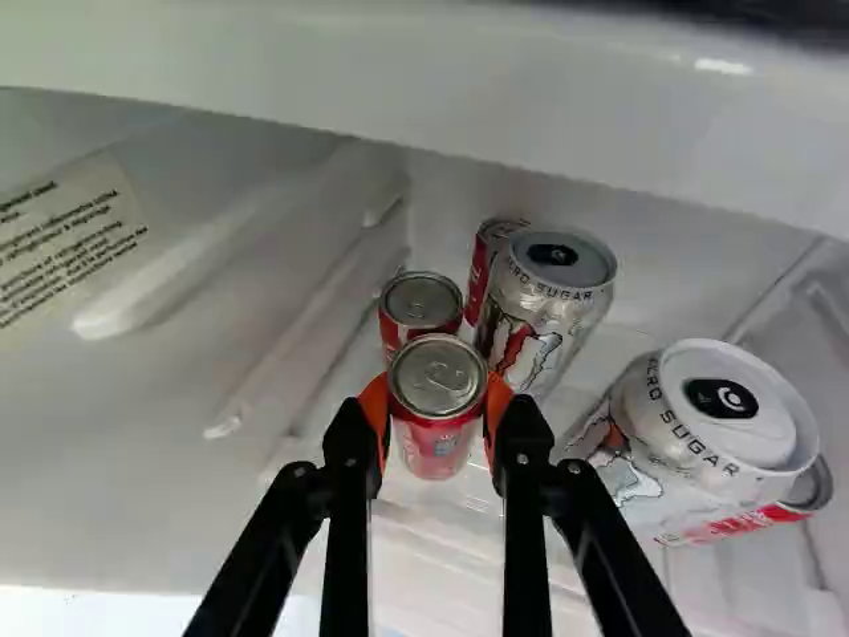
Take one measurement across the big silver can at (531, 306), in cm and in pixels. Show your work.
Physical span ≈ 5.9 cm
Endpoints: (487, 293), (595, 326)
Span in pixels = √((595 − 487)² + (326 − 293)²) = 113 px
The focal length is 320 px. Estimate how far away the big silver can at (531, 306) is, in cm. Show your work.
Depth = focal length × physical span / span in pixels = 320 × 5.9 / 113 = 16.7 cm
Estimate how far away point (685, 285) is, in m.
0.328
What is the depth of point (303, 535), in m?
0.116
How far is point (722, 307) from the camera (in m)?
0.329
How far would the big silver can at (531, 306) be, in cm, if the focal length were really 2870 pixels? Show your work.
Depth = focal length × physical span / span in pixels = 2870 × 5.9 / 113 = 149.8 cm
